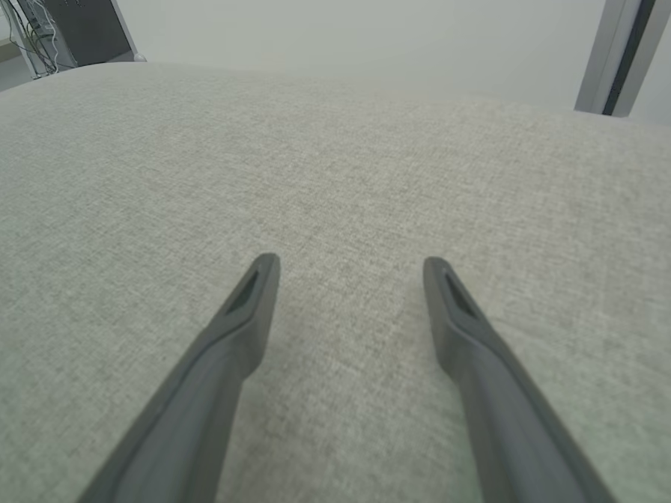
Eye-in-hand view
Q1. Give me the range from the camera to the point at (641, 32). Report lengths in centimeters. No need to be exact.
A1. 38

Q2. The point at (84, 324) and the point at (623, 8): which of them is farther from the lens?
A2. point at (623, 8)

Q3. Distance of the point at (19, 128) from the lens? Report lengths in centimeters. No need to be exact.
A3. 27

